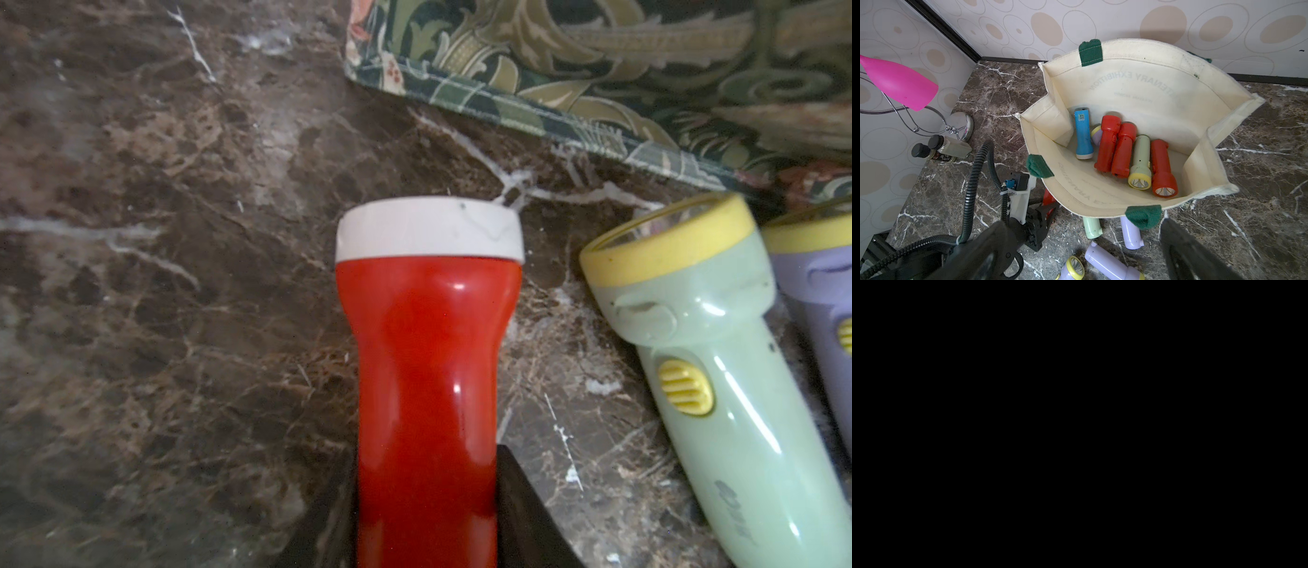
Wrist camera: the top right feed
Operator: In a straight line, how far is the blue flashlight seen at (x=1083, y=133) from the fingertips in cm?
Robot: 30.5 cm
